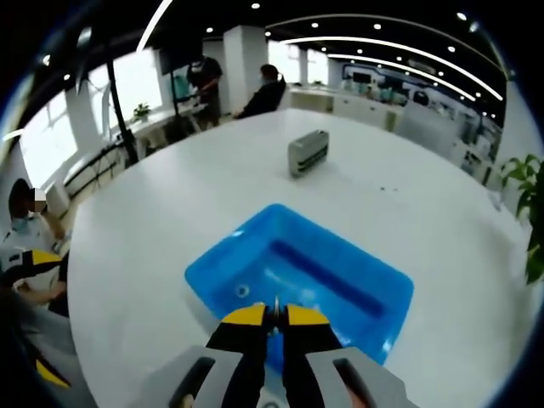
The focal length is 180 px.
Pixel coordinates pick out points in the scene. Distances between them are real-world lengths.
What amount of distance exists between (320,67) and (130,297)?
6651mm

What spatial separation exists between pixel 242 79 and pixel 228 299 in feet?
12.960

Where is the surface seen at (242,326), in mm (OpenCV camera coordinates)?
(-15, 52, 73)

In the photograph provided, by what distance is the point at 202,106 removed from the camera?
5.517ft

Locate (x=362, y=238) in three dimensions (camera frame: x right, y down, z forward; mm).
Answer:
(120, 29, 223)

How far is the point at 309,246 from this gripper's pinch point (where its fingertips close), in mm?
76

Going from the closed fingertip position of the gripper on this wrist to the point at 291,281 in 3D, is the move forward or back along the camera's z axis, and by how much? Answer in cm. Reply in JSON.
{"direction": "forward", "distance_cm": 5.7}

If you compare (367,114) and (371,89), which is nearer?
(367,114)

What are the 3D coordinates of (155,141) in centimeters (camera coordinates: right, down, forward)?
(-177.2, -113.3, 210.7)

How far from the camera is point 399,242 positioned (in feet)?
0.697

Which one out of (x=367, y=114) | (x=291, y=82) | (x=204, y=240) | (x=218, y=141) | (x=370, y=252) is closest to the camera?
(x=370, y=252)

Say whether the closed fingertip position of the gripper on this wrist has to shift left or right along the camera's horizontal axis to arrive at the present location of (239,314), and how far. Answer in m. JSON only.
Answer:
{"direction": "left", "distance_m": 0.023}

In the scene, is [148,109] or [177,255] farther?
[148,109]

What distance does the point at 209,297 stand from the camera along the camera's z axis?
0.123 meters

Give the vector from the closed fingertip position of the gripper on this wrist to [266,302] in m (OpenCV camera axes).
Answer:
(-0.012, 0.024, 0.042)

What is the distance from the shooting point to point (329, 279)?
0.587 ft

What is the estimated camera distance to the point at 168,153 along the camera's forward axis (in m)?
0.505

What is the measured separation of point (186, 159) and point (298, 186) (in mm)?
333

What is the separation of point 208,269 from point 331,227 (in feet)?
0.553

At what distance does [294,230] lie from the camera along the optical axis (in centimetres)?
19.1

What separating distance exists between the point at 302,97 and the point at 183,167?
333.4 centimetres

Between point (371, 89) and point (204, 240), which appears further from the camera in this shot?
point (371, 89)

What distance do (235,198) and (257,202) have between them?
41mm

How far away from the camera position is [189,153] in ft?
1.558

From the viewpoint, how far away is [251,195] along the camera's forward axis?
29.9 cm

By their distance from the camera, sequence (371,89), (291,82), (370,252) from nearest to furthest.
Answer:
(370,252), (371,89), (291,82)

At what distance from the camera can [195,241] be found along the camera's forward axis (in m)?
0.231
